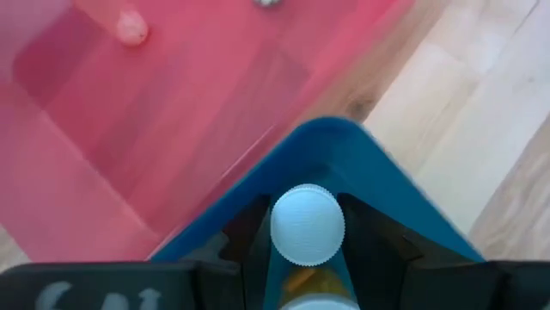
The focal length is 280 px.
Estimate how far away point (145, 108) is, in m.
0.171
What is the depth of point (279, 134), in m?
0.170
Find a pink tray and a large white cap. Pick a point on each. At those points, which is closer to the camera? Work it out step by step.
Pink tray: at (138, 126), depth ≈ 17.1 cm
Large white cap: at (308, 226), depth ≈ 9.1 cm
Comparison: 9.1 < 17.1
Answer: large white cap
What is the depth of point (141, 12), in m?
0.181
